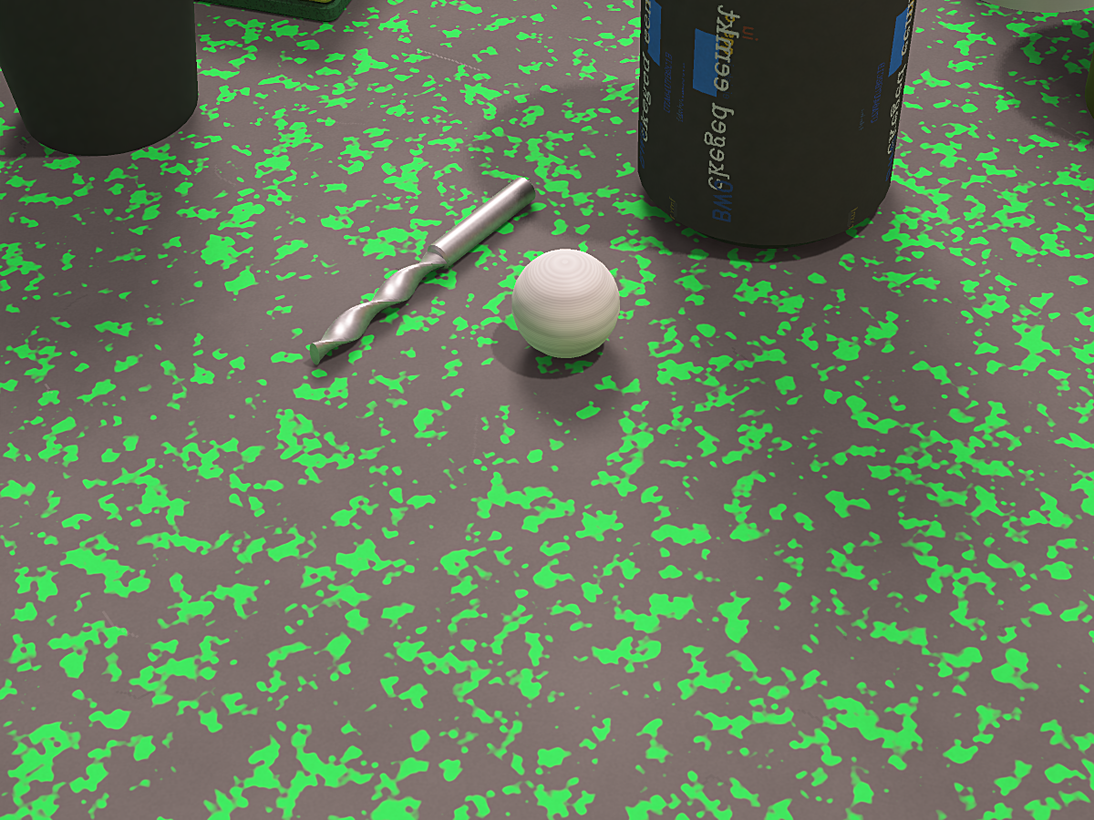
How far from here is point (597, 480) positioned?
1.319 feet

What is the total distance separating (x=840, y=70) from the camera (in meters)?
0.42

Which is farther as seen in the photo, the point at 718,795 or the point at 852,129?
the point at 852,129

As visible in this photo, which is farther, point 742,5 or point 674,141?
point 674,141

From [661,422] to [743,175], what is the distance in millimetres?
67

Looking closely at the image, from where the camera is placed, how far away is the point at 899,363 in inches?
16.82

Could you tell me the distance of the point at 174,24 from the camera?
0.48 m

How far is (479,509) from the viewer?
1.300 ft

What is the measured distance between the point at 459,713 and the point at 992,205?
20.8 cm

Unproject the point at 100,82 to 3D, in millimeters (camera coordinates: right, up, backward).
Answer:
(-117, 86, -473)

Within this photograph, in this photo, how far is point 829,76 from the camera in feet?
1.37

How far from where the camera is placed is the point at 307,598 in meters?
0.38

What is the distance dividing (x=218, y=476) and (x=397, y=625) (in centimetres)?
6.1

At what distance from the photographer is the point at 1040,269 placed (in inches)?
17.75

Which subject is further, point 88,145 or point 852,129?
point 88,145

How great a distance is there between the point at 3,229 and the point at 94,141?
37mm

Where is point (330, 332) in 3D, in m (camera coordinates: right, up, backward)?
(-0.052, 0.019, -0.432)
